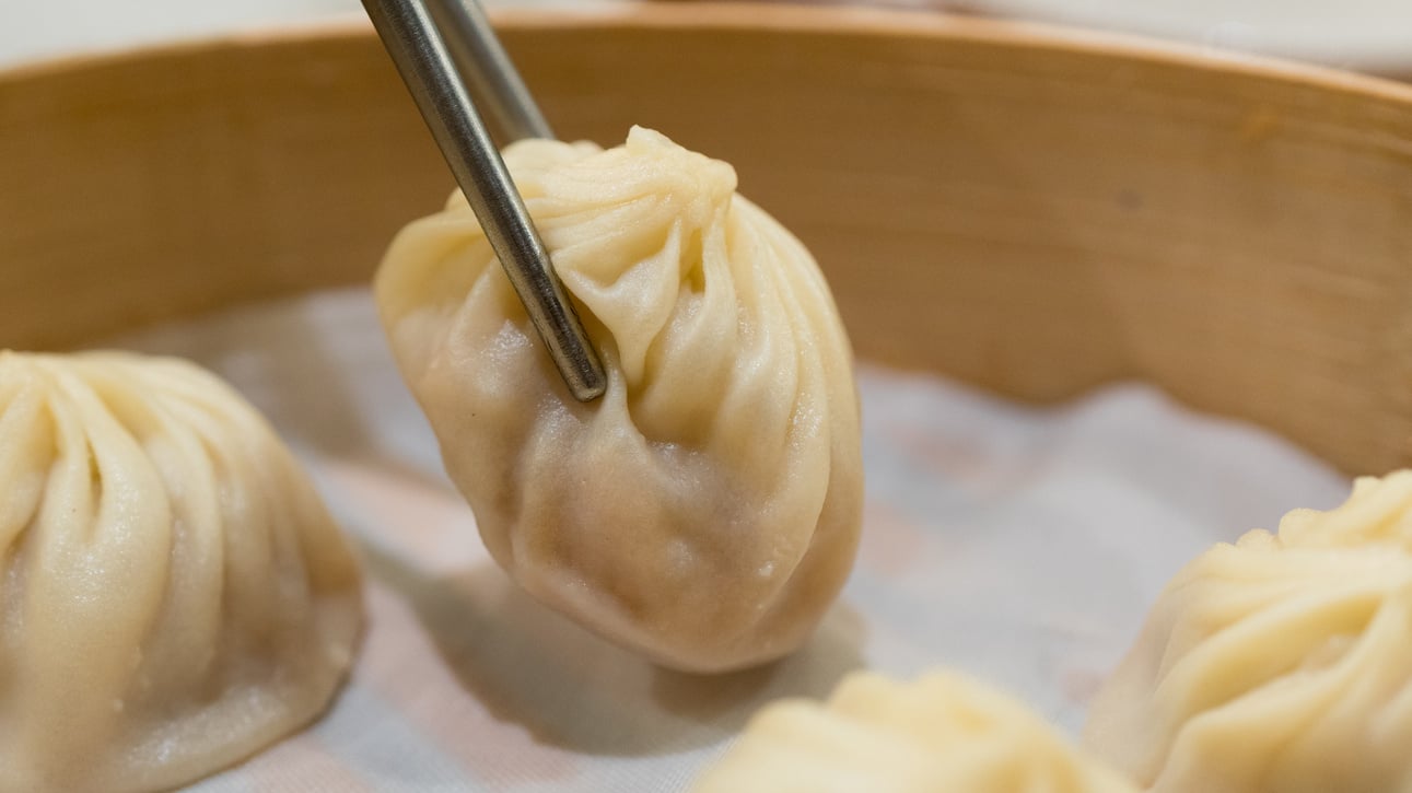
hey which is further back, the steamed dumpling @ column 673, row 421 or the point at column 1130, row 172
the point at column 1130, row 172
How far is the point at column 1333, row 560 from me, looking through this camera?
14.1 cm
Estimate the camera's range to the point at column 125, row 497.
15.7 cm
